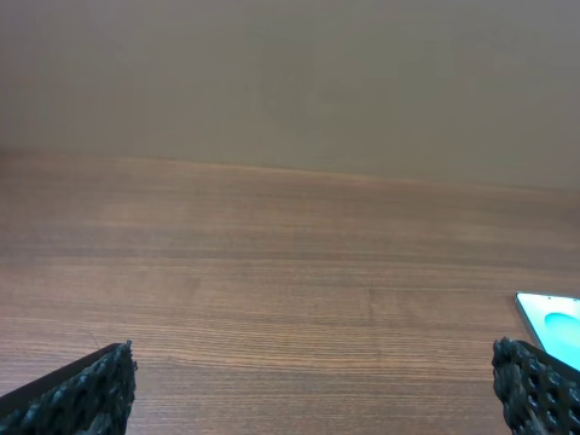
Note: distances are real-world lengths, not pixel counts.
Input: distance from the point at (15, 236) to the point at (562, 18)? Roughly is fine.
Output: roughly 29 in
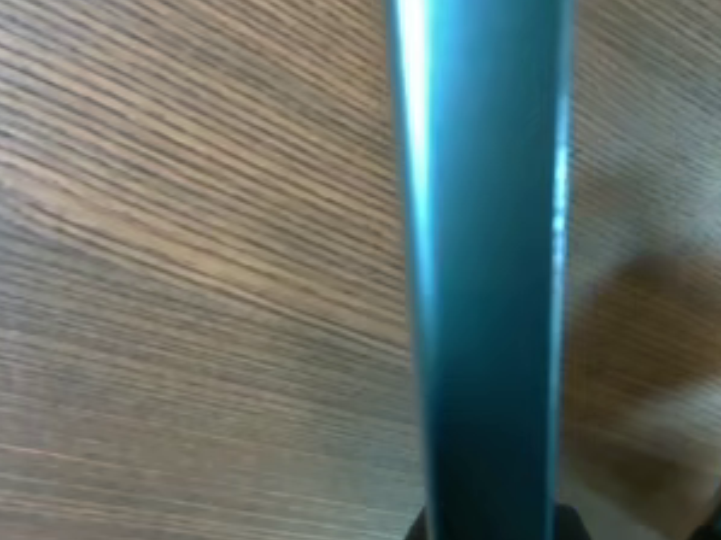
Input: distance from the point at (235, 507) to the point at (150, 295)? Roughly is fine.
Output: roughly 3 in
